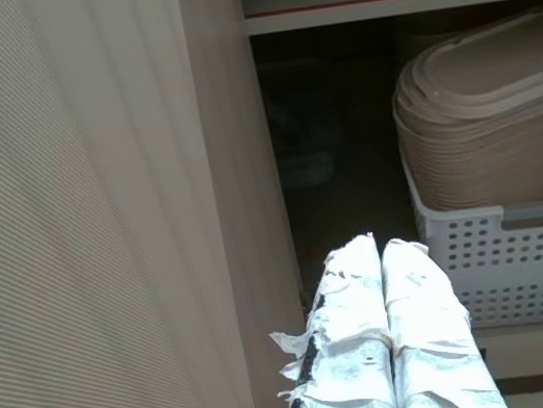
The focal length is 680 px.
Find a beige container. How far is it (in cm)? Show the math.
Position in the image: (505, 102)
Edge pixels: (510, 18), (528, 201)
Span in pixels = √((528 − 510)² + (201 − 18)²) = 184 px
Physical span ≈ 19.4 cm
Distance = focal length × physical span / span in pixels = 680 × 19.4 / 184 = 71.7 cm
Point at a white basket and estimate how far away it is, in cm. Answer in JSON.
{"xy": [527, 256], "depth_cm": 77.3}
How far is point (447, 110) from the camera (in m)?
0.664
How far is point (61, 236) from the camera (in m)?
0.297
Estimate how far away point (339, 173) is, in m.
1.129
